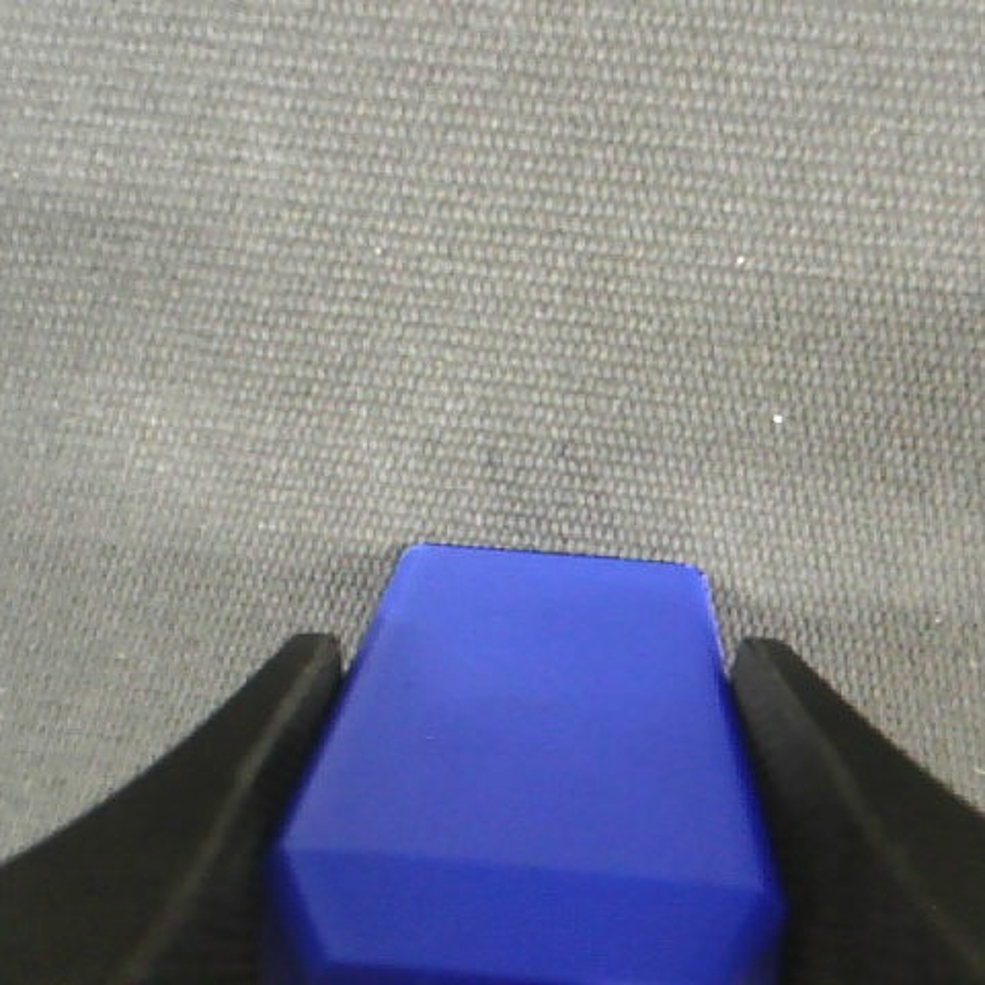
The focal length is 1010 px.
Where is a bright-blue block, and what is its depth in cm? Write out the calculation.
Position in the image: (526, 805)
Opposite edges: (312, 765), (745, 765)
Size in pixels = 745 - 312 = 433 px
Actual size ≈ 4.0 cm
Depth = focal length × actual size / size in pixels = 1010 × 4.0 / 433 = 9.3 cm
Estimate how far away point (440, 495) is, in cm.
16.9
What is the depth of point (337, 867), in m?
0.080
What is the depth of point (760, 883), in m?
0.079
